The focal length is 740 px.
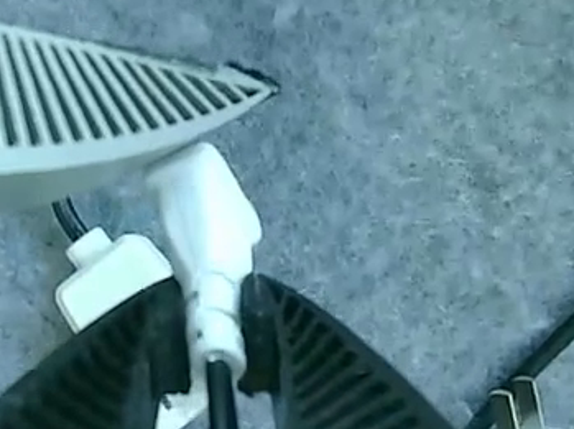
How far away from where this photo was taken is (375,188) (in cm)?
21.4

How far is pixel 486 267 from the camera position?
21.2 cm

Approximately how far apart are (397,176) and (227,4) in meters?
0.072

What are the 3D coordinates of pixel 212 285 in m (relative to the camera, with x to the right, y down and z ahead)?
(-0.012, 0.011, 0.122)

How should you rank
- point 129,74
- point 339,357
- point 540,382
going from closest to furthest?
point 339,357, point 129,74, point 540,382

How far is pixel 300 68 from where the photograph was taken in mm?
217

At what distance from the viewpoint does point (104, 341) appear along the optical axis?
10.7 cm

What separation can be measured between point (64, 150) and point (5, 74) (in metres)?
0.015

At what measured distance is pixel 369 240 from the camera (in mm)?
213

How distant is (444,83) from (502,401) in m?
0.090

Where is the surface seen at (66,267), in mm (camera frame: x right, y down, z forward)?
(-63, 15, 212)

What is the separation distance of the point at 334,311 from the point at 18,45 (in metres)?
0.122

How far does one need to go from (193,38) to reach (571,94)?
4.42 inches

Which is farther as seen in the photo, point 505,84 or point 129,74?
point 505,84

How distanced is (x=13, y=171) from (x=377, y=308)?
0.414ft

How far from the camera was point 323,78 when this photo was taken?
0.217m

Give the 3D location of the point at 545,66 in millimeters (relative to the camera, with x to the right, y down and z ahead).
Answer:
(76, -44, 218)

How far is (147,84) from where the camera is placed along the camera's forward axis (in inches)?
5.27

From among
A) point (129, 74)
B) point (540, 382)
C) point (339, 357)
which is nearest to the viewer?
point (339, 357)

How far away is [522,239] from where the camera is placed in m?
0.213

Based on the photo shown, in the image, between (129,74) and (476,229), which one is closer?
(129,74)

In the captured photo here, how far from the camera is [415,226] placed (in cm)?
21.3
